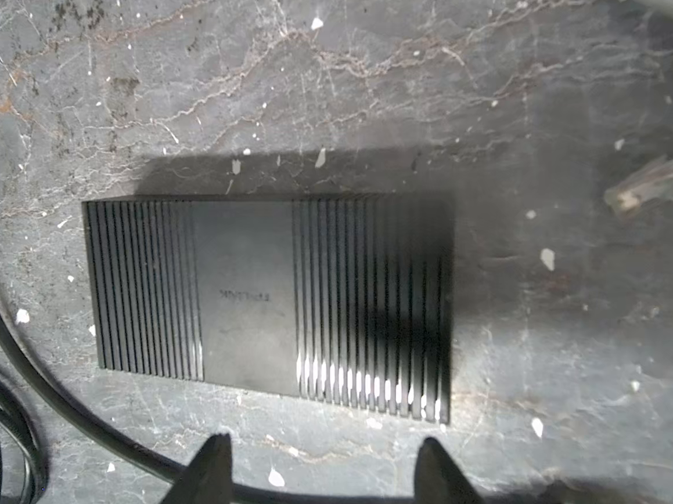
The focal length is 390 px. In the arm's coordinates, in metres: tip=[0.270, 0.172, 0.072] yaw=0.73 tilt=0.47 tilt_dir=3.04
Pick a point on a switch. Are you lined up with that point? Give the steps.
Switch: at (266, 298)
Where the gripper would land: (355, 381)
Error right in the picture ≈ -0.032 m
Error up in the picture ≈ 0.023 m
Picture right, in the arm's axes = (cos(yaw), sin(yaw)) = (cos(0.73), sin(0.73)) = (0.745, 0.667)
Picture up, in the arm's axes = (-sin(yaw), cos(yaw)) = (-0.667, 0.745)
Move = error right · picture right + error up · picture up = -0.032 · (0.745, 0.667) + 0.023 · (-0.667, 0.745) = (-0.039, -0.004) m
Goal = tip + move = (0.270, 0.172) + (-0.039, -0.004) = (0.231, 0.168) m
Length of the move = √((-0.039)² + (-0.004)²) = 0.039 m
Lined up (within 0.02 m)? 0.039 ≥ 0.02, so no
